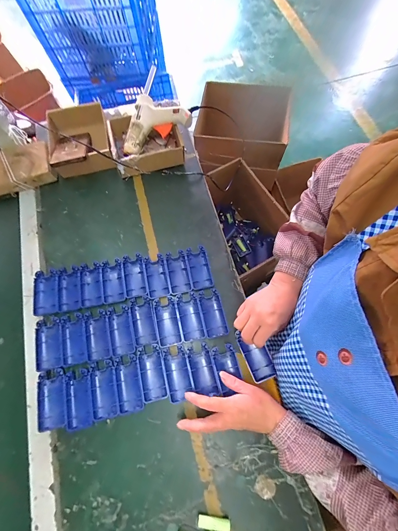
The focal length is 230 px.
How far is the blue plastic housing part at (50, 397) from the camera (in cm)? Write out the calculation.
Endpoints: (49, 371), (52, 430)
Actual span ≈ 10.4 cm
Span in the image = √((52 - 49)² + (430 - 371)²) = 59 px
Distance from the camera = focal length × actual span / span in the image = 230 × 10.4 / 59 = 40.5 cm
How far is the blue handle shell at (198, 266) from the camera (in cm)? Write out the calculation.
Endpoints: (190, 249), (199, 290)
Actual span ≈ 8.9 cm
Span in the image = √((199 - 190)² + (290 - 249)²) = 42 px
Distance from the camera = focal length × actual span / span in the image = 230 × 8.9 / 42 = 48.7 cm
